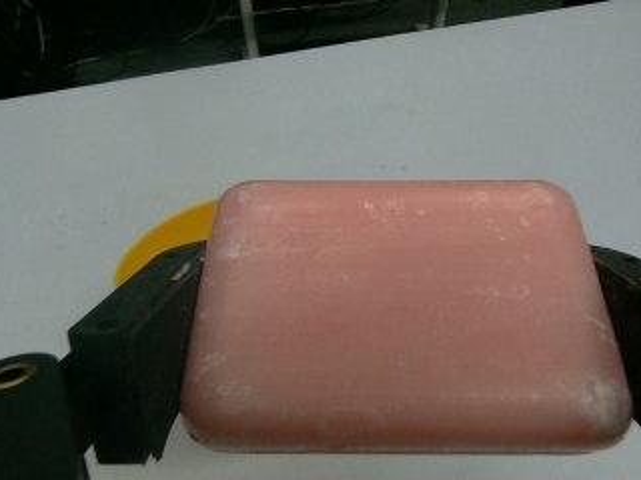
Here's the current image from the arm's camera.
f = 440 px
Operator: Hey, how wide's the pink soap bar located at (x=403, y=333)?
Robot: About 4.9 cm across.
